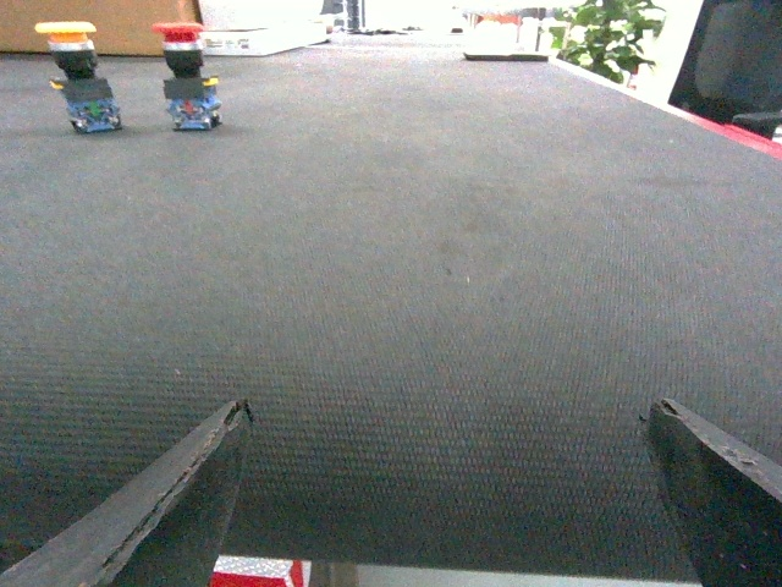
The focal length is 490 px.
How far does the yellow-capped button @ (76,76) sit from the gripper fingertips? My estimate: 429 mm.
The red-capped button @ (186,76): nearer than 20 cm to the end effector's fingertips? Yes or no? No.
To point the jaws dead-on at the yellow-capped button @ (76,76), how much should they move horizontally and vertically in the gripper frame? It's 265 mm left and 31 mm up.
